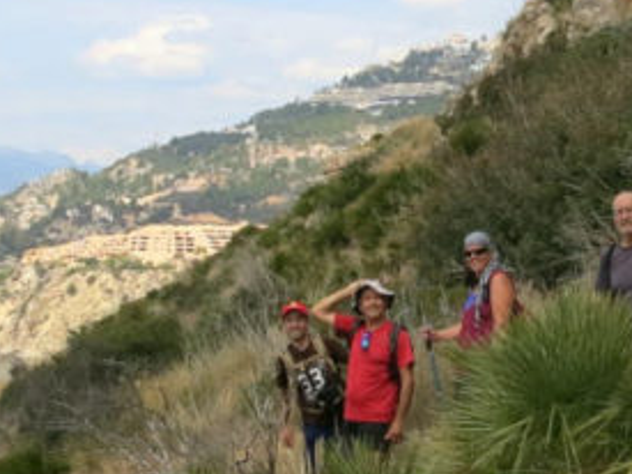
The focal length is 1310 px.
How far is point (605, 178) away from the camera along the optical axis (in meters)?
11.0

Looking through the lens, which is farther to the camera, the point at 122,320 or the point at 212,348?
the point at 122,320

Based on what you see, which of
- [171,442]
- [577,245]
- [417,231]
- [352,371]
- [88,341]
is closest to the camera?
[352,371]

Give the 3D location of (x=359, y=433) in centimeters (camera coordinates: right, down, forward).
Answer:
(22, 105, 717)

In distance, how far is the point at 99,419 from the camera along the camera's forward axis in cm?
1383

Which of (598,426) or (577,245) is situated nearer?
(598,426)

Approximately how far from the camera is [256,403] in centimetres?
884

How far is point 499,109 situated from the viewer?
64.7 feet

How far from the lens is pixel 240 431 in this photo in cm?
863

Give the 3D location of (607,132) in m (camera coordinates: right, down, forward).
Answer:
(2.49, -0.91, 11.48)

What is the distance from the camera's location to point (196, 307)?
75.7 ft

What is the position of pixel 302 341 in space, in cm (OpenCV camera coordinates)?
(-9, 59, 753)

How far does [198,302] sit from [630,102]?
12.2 m

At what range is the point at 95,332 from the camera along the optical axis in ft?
80.0

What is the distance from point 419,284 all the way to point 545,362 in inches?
288

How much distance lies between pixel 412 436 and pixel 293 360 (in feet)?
2.56

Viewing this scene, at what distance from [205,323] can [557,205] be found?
885 centimetres

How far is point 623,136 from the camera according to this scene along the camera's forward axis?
11285mm

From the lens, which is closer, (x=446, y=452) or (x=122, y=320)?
(x=446, y=452)

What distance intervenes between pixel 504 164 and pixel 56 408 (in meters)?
8.28

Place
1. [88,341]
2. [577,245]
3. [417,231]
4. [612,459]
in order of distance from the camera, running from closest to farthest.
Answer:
[612,459], [577,245], [417,231], [88,341]

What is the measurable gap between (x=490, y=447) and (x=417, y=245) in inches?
329

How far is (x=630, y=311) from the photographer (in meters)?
5.46
